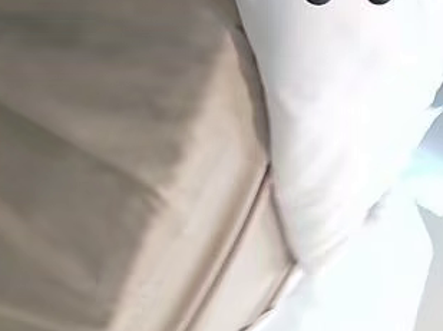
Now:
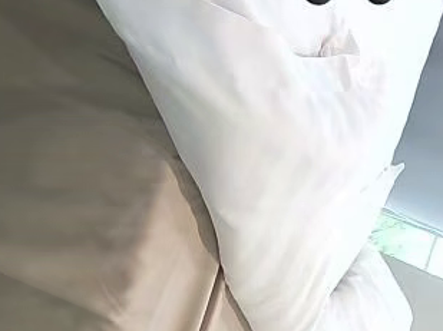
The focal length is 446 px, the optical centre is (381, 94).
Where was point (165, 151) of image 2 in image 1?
[228, 17]
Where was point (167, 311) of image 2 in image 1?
[213, 196]
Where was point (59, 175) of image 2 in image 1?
[113, 33]
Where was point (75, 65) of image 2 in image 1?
out of view
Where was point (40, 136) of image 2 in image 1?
out of view
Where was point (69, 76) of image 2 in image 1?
out of view
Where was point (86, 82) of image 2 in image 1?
out of view
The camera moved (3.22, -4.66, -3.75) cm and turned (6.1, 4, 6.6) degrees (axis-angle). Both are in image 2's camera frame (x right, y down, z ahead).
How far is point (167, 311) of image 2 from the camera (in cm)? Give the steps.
Match in image 1: (213, 196)
Lens distortion: small
Without the rotation = (213, 196) rotated by (-6.1, -4, -6.6) degrees = (187, 273)
Shift in y = 273 − 311 = -38 px
Pixels from centre = 273 − 94 = 179 px
Depth = (focal length × move down − pixels from centre × move ahead) / shift = (446 × (-4.66) − 179 × (-3.75)) / (-38) = (-2078.36 − (-671.25)) / (-38) = -1407.11 / (-38) = 37.0 cm
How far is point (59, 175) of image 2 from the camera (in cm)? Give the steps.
Match in image 1: (113, 33)
Lens distortion: small
Without the rotation = (113, 33) rotated by (-6.1, -4, -6.6) degrees = (68, 113)
Shift in y = 113 − 175 = -62 px
Pixels from centre = 113 − 94 = 19 px
Depth = (focal length × move down − pixels from centre × move ahead) / shift = (446 × (-4.66) − 19 × (-3.75)) / (-62) = (-2078.36 − (-71.25)) / (-62) = -2007.11 / (-62) = 32.4 cm
